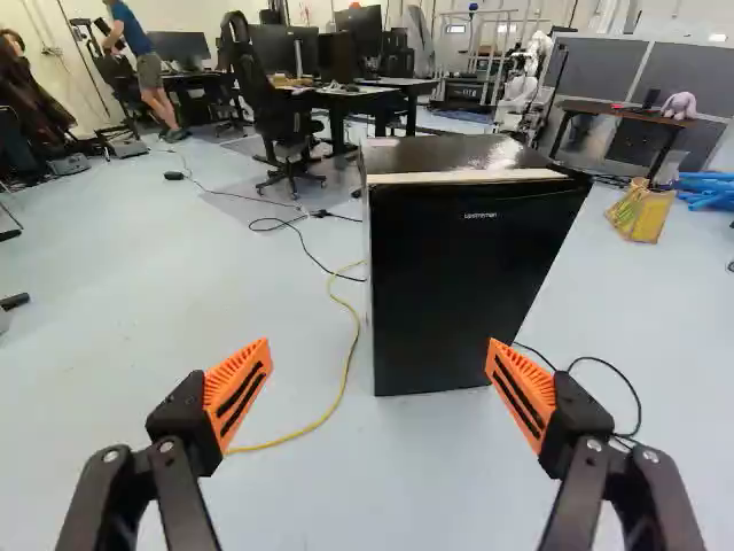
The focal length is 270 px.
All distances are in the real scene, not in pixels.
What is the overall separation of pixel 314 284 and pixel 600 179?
3.252 m

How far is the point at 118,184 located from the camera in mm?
2789

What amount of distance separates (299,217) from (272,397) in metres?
1.484

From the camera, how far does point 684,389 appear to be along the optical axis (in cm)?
106.8

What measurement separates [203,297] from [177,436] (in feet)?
5.222

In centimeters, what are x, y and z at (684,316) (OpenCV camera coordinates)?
(156.9, 15.4, 137.2)

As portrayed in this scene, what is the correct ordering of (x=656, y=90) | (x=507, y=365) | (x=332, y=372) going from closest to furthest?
(x=507, y=365), (x=332, y=372), (x=656, y=90)

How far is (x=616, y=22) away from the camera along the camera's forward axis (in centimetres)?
276.7

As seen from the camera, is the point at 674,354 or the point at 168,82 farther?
the point at 168,82

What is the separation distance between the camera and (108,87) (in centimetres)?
456.2

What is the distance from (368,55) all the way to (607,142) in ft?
8.700

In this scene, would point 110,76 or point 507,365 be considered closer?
point 507,365

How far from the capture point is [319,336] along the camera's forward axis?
1.237m

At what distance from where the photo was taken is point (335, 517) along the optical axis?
753 mm

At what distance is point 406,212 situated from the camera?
22.29 inches

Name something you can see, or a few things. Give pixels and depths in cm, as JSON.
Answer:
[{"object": "black fridge", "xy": [471, 277], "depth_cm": 69.3}]

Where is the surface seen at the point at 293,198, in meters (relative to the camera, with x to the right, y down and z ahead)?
(-0.764, -0.783, 2.429)

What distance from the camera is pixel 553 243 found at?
2.147 feet
